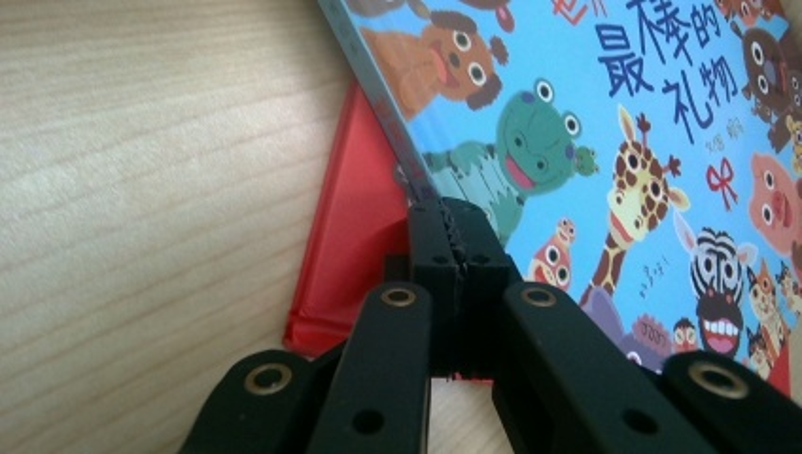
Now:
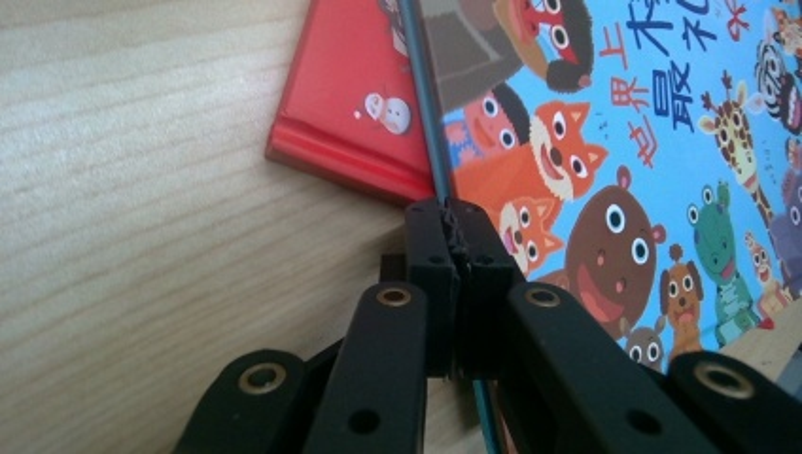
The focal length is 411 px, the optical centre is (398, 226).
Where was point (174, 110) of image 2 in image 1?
[193, 314]
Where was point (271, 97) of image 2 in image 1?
[288, 280]
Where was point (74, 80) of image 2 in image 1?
[94, 302]
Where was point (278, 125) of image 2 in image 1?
[298, 326]
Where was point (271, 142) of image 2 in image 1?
[290, 344]
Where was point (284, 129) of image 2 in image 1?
[303, 330]
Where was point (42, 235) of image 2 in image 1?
out of view
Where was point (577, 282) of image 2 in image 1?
hidden
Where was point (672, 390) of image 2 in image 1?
on the gripper
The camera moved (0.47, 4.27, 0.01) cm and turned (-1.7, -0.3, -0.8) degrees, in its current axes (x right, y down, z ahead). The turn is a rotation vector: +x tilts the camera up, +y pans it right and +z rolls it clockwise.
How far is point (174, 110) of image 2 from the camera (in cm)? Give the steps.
Same point in image 1: (193, 314)
Lens distortion: small
With the camera's turn undone = (193, 314) rotated by (1.7, 0.3, 0.8) degrees = (196, 298)
Shift in y = 298 - 110 = 188 px
Pixels from centre = 298 - 226 = 72 px
Depth = (focal length · move down - pixels from centre · move ahead) / shift = (411 · 4.27 - 72 · 0.01) / 188 = (1754.97 - 0.72) / 188 = 1754.25 / 188 = 9.3 cm
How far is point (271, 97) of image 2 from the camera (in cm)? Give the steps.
Same point in image 1: (288, 280)
Lens distortion: small
With the camera's turn undone = (288, 280) rotated by (1.7, 0.3, 0.8) degrees = (290, 266)
Shift in y = 266 - 97 = 169 px
Pixels from centre = 266 - 226 = 40 px
Depth = (focal length · move down - pixels from centre · move ahead) / shift = (411 · 4.27 - 40 · 0.01) / 169 = (1754.97 - 0.4) / 169 = 1754.57 / 169 = 10.4 cm
